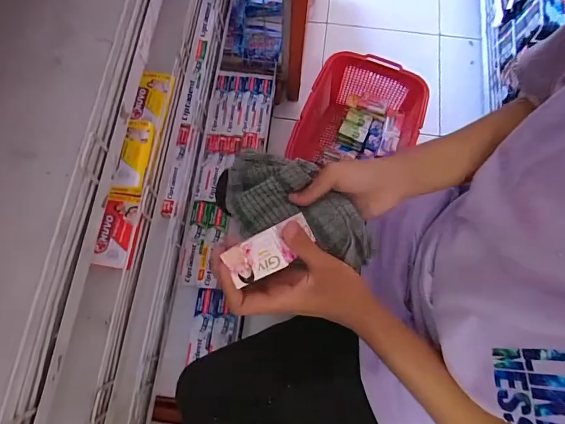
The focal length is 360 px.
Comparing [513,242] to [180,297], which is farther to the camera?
[180,297]

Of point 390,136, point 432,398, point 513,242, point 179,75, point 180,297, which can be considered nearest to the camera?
point 513,242

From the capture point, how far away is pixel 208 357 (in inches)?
24.13

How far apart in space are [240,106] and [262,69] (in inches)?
7.55

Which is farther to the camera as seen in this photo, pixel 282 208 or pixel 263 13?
pixel 263 13

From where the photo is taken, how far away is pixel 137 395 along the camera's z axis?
539 mm

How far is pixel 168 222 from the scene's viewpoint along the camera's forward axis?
24.74 inches

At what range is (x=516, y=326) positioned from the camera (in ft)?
0.907

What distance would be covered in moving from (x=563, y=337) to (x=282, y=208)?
260 millimetres

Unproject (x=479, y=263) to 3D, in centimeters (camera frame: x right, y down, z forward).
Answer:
(18.3, 4.8, 33.1)

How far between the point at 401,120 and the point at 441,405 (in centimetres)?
82.1

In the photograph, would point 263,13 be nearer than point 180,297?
No

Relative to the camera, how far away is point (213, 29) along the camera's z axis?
722 mm

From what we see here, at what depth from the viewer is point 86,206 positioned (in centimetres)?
34.2

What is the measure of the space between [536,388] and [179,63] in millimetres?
555

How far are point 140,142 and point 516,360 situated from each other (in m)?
0.459

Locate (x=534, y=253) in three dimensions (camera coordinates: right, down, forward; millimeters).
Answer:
(197, 32, 278)

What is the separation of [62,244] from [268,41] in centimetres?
89.6

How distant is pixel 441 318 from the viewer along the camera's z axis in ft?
1.172

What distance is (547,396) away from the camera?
252 millimetres

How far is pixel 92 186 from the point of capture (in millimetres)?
347

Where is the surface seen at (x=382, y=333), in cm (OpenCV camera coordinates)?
(9.6, 11.6, 34.0)

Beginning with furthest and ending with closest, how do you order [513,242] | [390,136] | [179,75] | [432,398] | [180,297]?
[390,136]
[180,297]
[179,75]
[432,398]
[513,242]
